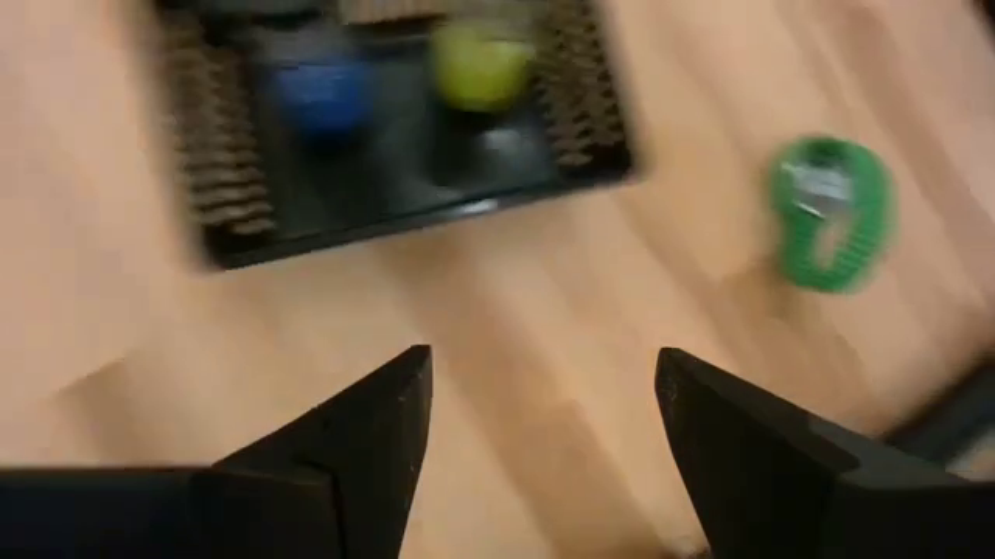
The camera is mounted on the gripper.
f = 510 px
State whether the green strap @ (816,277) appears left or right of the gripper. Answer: right
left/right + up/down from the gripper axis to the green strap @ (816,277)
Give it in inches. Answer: right: 5.3 inches; down: 0.9 inches
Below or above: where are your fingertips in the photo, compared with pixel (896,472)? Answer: above
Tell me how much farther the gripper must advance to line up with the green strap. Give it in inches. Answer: 4.7 inches
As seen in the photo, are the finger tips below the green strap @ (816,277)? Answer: yes
